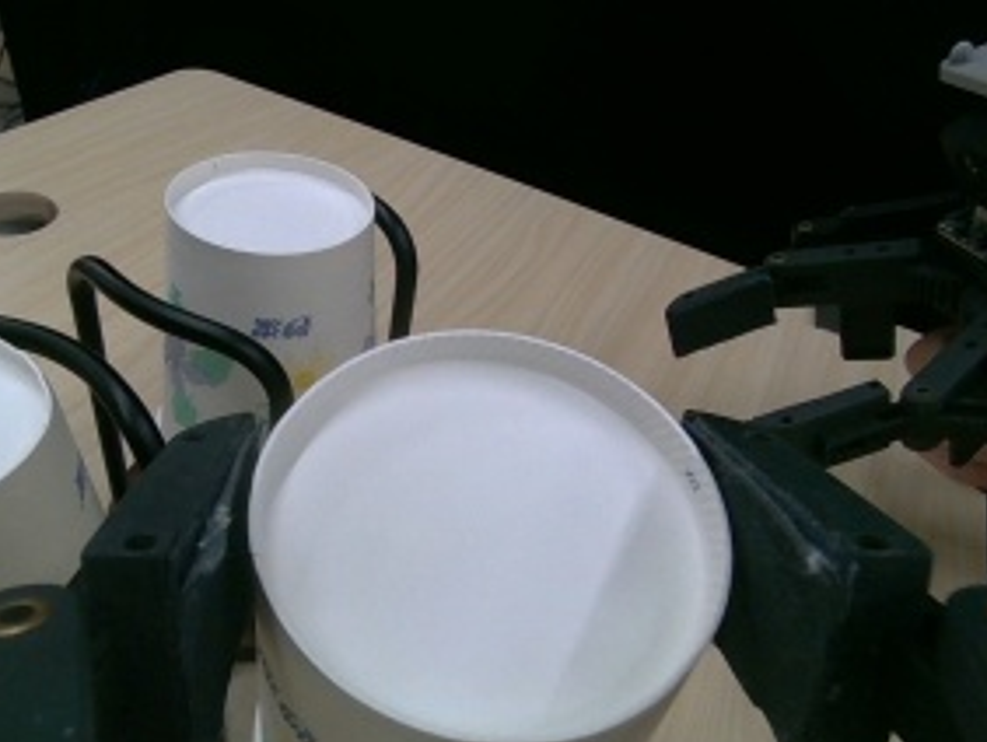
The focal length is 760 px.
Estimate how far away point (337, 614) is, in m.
0.08
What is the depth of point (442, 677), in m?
0.08
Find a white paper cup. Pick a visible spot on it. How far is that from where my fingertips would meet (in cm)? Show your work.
Where the fingertips would meet: pixel (457, 470), depth ≈ 11.4 cm
White paper cup: pixel (491, 551), depth ≈ 8.4 cm
Forward = object depth − fingertip depth = 8.4 − 11.4 = -3.0 cm
Right of the fingertips ≈ 0.1 cm
Down from the fingertips ≈ 0.7 cm
Distance = √(forward² + right² + down²) = √((-3.0)² + 0.1² + 0.7²) = 3.1 cm
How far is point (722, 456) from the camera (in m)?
0.09
